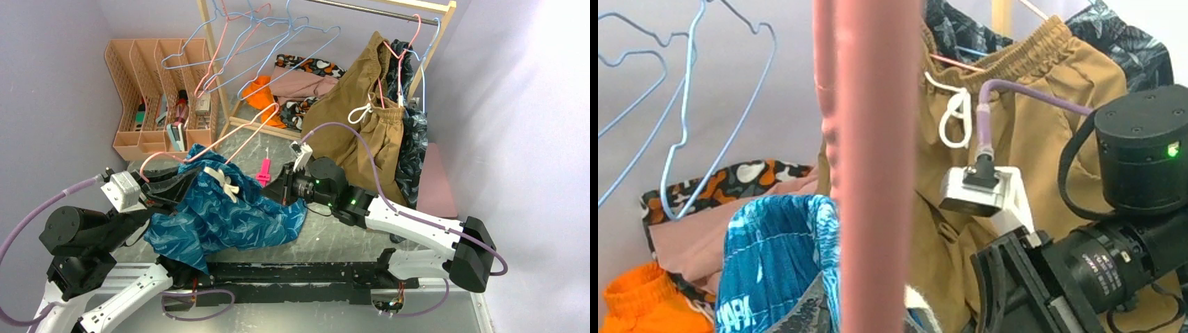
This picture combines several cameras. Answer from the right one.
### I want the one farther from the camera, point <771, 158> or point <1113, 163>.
point <771, 158>

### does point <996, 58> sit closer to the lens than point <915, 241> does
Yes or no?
Yes

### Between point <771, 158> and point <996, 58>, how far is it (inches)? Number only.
17.6

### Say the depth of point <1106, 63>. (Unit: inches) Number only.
21.1

